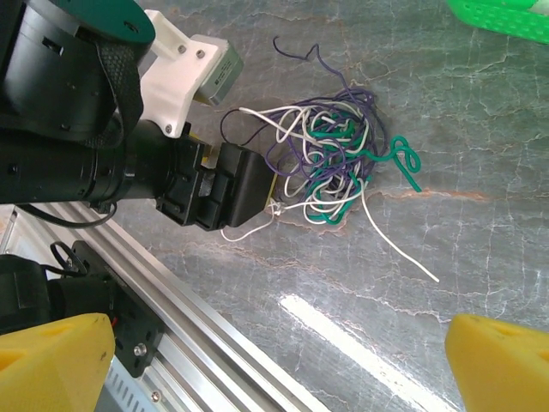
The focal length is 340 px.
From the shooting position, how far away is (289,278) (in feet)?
0.938

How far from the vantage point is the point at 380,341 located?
0.242 meters

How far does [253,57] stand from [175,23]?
0.143m

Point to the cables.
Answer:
[326, 158]

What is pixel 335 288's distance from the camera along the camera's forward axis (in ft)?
0.867

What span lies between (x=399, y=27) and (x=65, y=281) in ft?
1.312

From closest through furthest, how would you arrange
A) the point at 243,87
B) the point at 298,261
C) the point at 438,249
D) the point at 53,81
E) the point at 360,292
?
1. the point at 53,81
2. the point at 438,249
3. the point at 360,292
4. the point at 298,261
5. the point at 243,87

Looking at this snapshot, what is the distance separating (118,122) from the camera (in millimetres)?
179

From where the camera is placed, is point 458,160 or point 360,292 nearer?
point 458,160

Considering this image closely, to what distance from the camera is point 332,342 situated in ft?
0.854

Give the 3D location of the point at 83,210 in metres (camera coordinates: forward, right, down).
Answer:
(0.464, -0.271, 0.011)

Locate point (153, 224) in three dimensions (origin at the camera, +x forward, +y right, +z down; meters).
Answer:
(0.383, -0.143, 0.024)

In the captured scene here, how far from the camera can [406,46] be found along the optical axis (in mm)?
258

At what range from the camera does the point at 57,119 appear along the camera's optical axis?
0.480ft

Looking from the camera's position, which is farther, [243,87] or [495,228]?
[243,87]

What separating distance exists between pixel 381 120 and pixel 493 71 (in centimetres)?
7.9

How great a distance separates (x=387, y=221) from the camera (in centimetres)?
25.0

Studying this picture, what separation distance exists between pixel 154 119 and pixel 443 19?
221 millimetres
